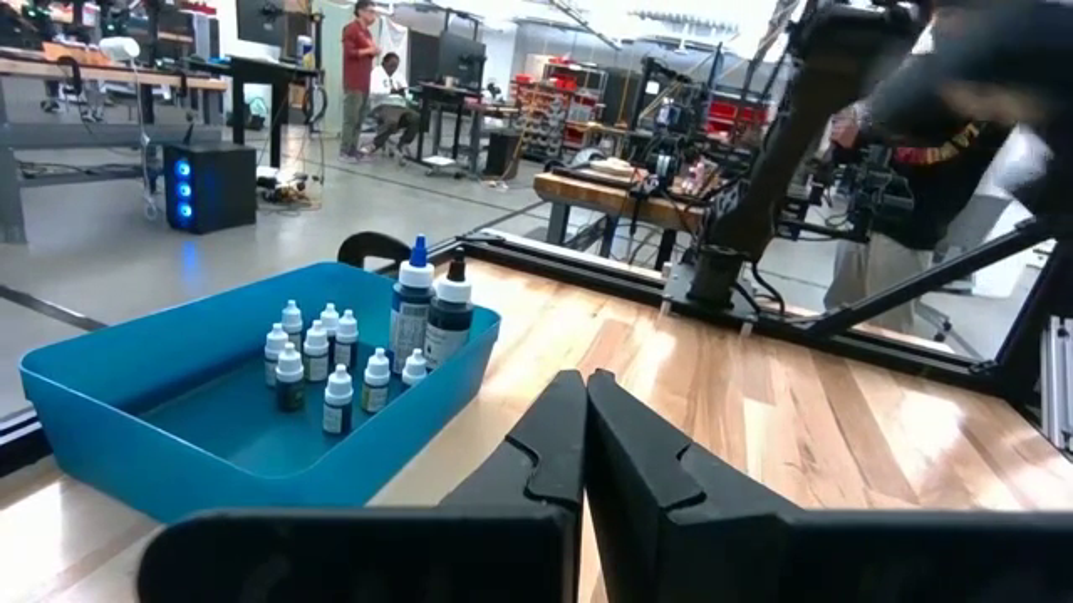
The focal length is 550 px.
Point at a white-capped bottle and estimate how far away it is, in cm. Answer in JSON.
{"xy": [341, 391], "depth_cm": 37.7}
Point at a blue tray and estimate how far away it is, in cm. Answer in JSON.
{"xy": [136, 369], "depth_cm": 35.7}
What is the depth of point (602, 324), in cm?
68.1
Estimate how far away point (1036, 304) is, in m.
0.64
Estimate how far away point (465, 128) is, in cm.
465.1
